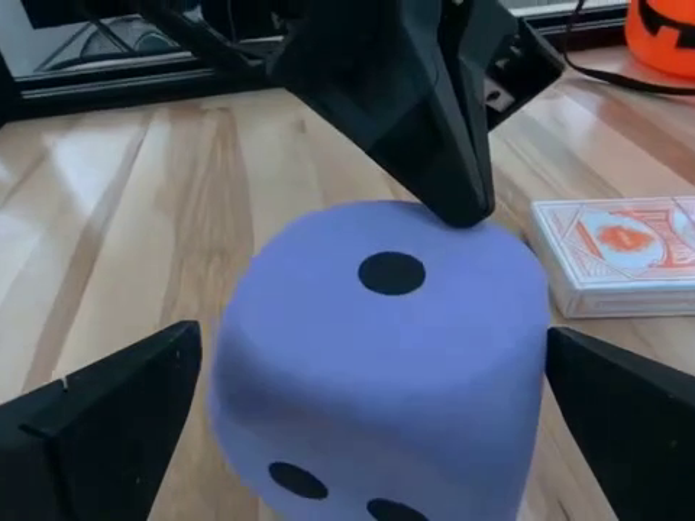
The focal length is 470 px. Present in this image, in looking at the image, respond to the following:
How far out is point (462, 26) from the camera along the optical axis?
0.488ft

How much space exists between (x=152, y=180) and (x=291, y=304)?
0.860 ft

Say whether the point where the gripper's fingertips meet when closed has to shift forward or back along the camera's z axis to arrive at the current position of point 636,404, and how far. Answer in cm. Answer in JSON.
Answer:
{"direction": "back", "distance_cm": 2.9}

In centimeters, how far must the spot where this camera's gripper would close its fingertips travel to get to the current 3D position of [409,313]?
1.0

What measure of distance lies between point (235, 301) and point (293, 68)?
0.263ft

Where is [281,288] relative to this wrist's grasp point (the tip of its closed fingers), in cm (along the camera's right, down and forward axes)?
(-2.3, -1.2, 0.6)

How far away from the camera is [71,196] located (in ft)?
1.045

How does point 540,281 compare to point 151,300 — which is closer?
point 540,281

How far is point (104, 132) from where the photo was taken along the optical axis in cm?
39.9

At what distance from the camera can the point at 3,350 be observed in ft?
0.698

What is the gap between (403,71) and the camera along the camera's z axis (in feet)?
0.445

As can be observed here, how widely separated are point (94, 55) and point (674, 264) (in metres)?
0.599

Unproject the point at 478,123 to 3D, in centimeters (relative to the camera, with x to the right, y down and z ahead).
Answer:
(3.8, -4.0, 14.0)

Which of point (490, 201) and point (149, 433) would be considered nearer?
point (149, 433)

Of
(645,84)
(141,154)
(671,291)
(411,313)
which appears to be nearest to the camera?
(411,313)

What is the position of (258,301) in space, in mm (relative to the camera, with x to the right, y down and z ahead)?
(-21, 10, 112)

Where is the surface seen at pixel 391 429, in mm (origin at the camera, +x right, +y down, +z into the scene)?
(8, 33, 92)

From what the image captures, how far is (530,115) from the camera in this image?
375 mm

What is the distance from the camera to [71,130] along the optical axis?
405 millimetres

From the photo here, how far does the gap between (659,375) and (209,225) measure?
248mm

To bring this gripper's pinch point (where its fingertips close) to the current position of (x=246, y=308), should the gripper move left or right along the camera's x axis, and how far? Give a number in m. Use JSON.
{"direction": "left", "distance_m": 0.030}

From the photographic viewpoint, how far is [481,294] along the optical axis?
11.3 centimetres

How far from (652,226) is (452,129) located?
154 mm

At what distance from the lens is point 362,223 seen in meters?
0.135

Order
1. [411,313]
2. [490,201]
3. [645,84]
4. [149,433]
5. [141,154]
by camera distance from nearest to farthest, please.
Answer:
[149,433] → [411,313] → [490,201] → [141,154] → [645,84]

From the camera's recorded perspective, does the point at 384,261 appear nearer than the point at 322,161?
Yes
